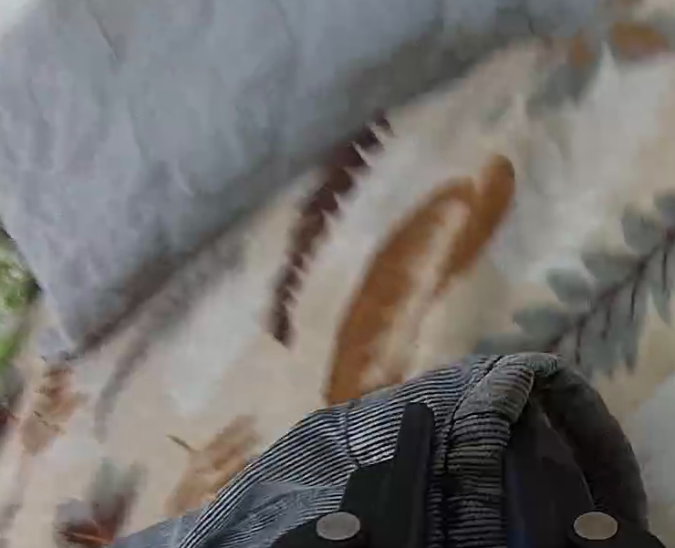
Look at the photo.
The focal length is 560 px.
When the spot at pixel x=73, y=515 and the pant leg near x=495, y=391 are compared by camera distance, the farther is the spot at pixel x=73, y=515.
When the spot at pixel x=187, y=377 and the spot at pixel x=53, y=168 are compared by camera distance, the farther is the spot at pixel x=53, y=168.
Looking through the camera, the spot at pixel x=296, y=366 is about 34 centimeters away.
